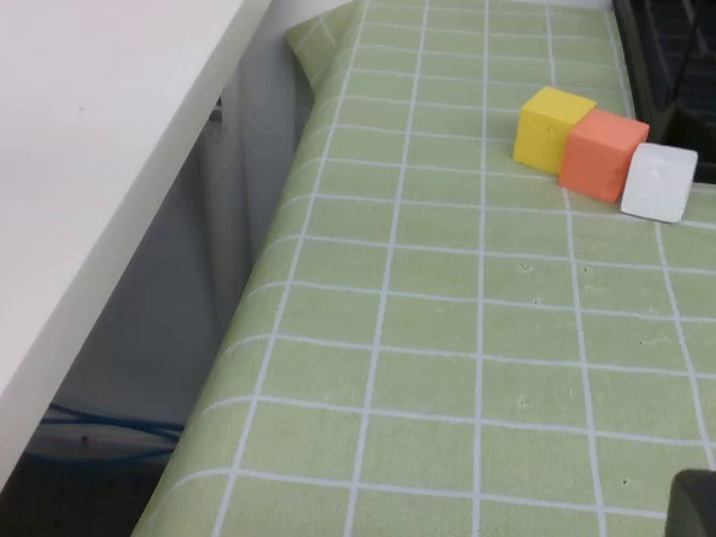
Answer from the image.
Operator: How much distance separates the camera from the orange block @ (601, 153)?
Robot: Seen from the camera, the orange block @ (601, 153) lies at a depth of 49.1 cm.
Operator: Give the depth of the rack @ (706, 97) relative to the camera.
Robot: Along the camera's viewing axis, the rack @ (706, 97) is 54.5 cm out.
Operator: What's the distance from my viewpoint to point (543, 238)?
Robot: Along the camera's viewing axis, point (543, 238) is 47.6 cm out.
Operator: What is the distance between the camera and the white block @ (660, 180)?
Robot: From the viewpoint of this photo, the white block @ (660, 180) is 47.7 cm away.
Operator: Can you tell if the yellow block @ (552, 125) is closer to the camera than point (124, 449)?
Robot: yep
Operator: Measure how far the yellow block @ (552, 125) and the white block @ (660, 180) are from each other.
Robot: The distance from the yellow block @ (552, 125) to the white block @ (660, 180) is 7.1 cm.
